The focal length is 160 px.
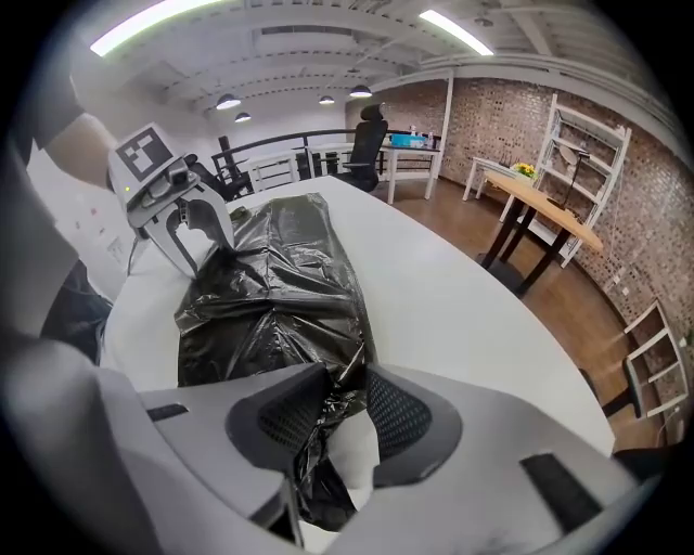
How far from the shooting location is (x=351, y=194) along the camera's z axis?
35.8 cm

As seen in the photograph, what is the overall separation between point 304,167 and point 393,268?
3190mm

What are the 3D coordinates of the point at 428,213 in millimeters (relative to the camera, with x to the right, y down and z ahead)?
(1062, -879, 1960)

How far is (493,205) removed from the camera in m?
2.28

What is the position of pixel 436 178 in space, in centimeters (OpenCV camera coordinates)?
(205.9, -237.8, 321.8)

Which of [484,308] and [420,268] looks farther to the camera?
[420,268]

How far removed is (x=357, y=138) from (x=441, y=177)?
9.561ft

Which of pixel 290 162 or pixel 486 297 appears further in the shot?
pixel 290 162

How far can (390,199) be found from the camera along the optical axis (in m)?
2.08

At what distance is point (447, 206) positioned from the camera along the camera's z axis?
2115 mm

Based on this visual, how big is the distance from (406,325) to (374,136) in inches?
68.88

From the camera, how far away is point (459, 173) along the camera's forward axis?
2.75m

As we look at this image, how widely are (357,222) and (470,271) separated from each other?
18.5cm

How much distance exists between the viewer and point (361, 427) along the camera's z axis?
78 millimetres

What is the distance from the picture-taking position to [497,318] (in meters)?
0.13

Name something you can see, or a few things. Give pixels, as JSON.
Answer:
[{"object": "bag", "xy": [271, 293]}]

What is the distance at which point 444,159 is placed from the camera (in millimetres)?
2919
